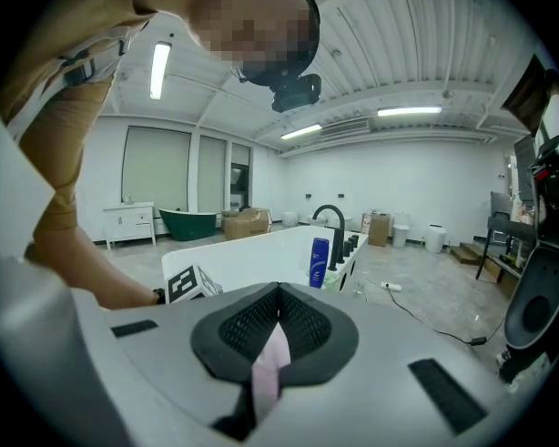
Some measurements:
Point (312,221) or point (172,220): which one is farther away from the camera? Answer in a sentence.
Point (312,221) is the farther one.
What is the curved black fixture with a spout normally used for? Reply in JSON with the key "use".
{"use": "running water"}
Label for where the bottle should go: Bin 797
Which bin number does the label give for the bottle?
Bin 797
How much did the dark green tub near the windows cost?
Can't tell from the photo
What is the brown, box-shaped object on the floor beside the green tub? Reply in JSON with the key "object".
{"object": "cardboard box"}
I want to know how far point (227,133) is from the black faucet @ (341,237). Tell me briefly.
Estimated: 416 centimetres.
